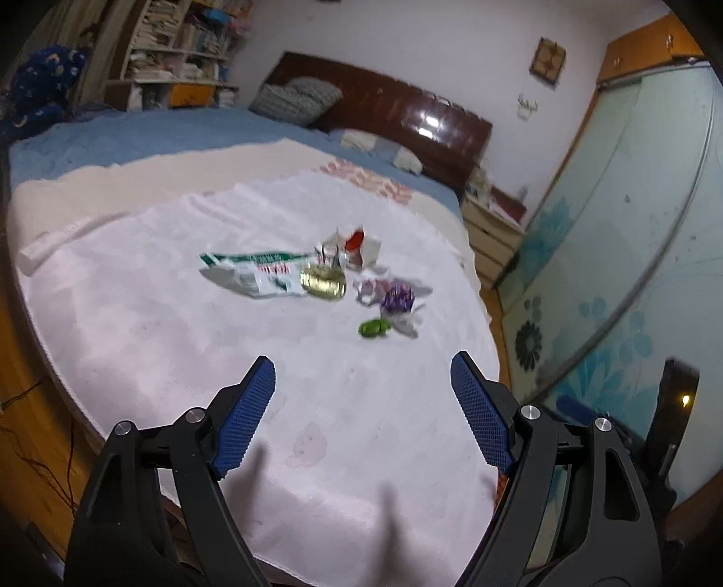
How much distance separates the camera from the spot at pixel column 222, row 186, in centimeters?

around 51 cm

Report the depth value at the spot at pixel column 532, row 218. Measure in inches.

around 75 in

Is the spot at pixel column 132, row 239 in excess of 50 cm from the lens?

nope

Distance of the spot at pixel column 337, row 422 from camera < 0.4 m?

yep

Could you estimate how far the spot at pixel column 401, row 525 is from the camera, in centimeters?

around 15 cm

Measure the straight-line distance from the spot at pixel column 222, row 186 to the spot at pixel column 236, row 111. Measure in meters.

around 1.46 m

